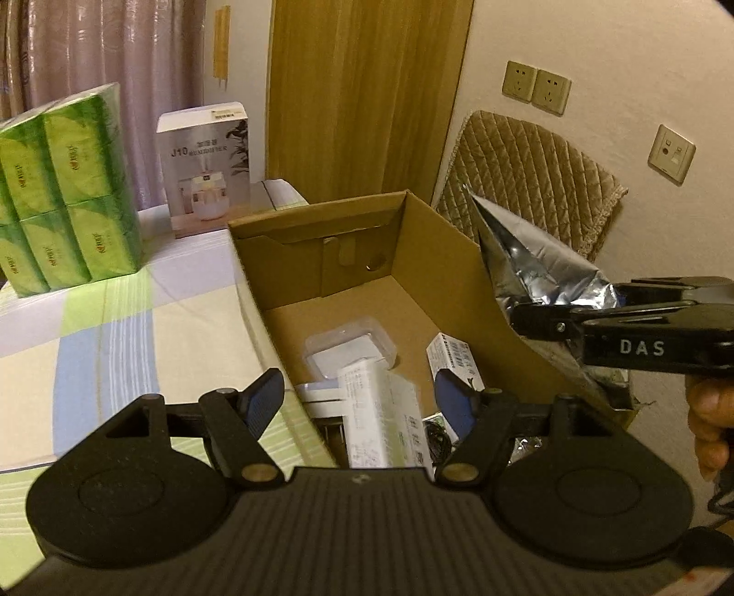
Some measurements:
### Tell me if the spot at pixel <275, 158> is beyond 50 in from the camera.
nope

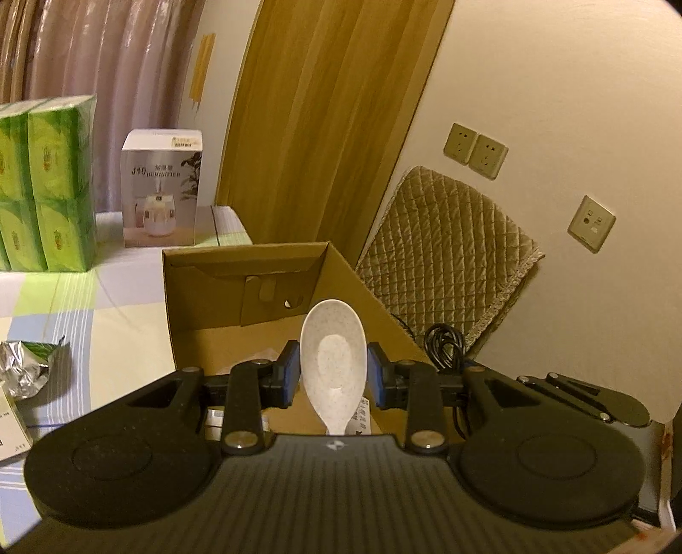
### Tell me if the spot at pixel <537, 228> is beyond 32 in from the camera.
nope

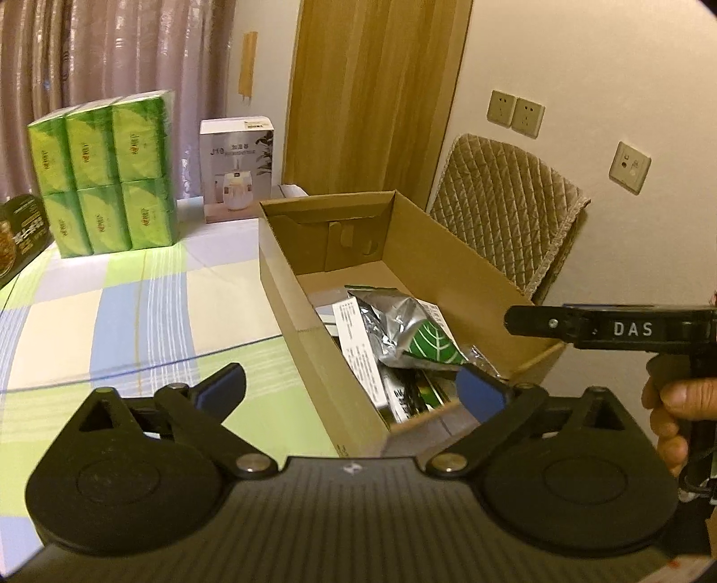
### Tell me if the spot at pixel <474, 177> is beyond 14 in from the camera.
yep

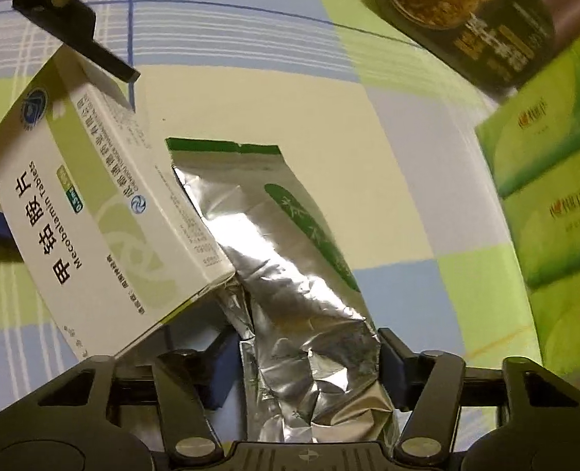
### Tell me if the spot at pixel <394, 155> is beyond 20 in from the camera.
nope

